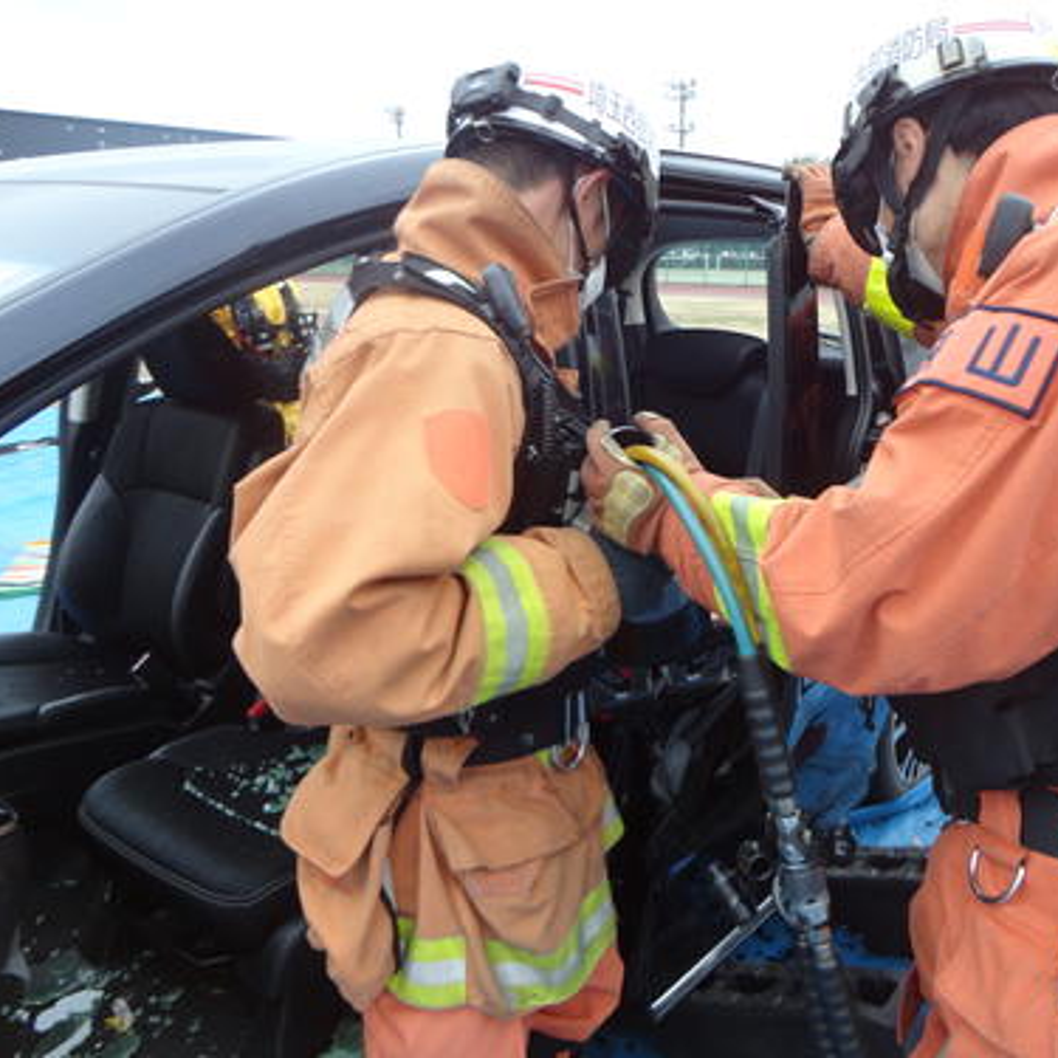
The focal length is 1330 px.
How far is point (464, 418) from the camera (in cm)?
129.9
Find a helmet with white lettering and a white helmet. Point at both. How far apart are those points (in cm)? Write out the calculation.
Helmet with white lettering: pixel (935, 80), depth: about 144.5 cm
White helmet: pixel (571, 131), depth: about 146.0 cm
Offset across the image: about 39.8 cm
Depth offset = 146.0 - 144.5 = 1.5 cm
Straight-line distance = sqrt(offset across the image^2 + depth offset^2) = sqrt(39.8^2 + 1.5^2) = 39.8 cm
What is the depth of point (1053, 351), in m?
1.200
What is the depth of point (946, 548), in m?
1.224
